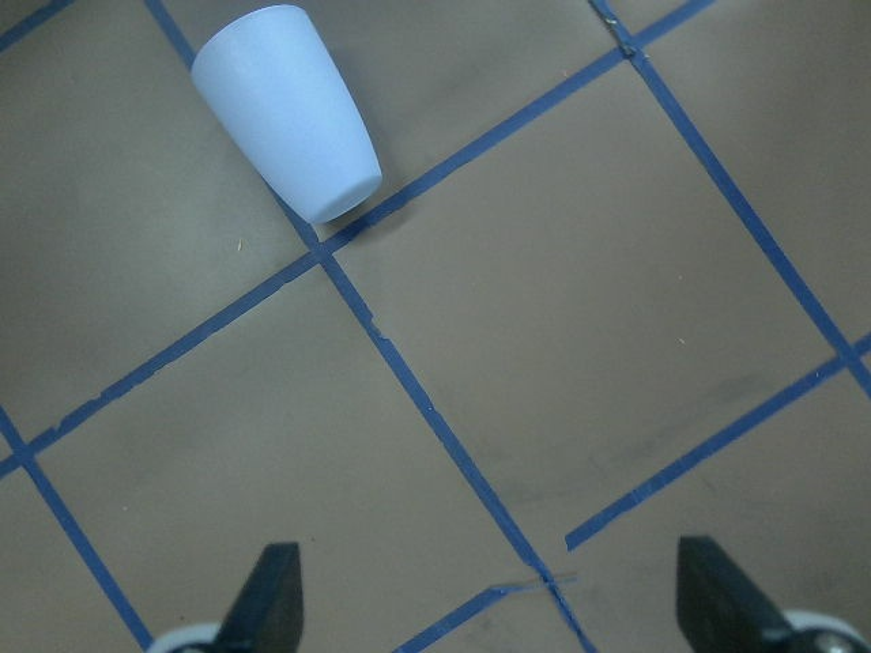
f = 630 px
The gripper tips — how far from the cup at [267, 75] in mm? 291mm from the fingertips.
